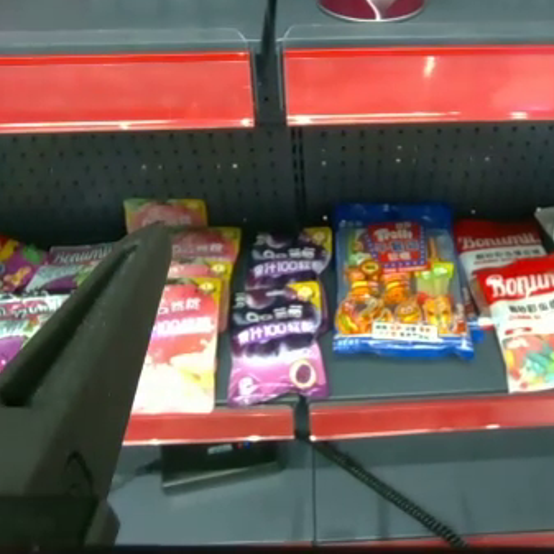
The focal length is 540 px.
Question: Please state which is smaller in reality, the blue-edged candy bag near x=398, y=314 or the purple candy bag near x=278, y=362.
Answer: purple candy bag

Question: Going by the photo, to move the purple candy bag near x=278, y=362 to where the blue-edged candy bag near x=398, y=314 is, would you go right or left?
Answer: right

